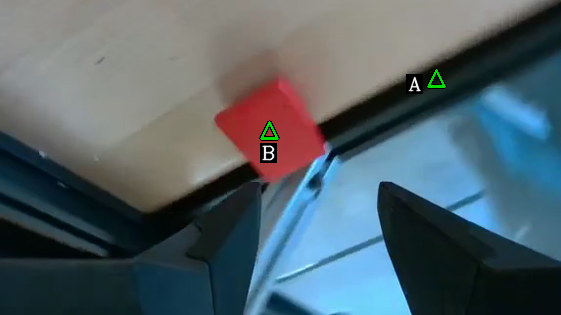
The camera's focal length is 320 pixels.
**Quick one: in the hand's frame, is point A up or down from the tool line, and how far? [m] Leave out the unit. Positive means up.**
0.03

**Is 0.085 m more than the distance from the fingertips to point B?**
yes

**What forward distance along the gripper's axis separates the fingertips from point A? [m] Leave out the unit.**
0.05

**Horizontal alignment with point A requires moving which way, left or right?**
right

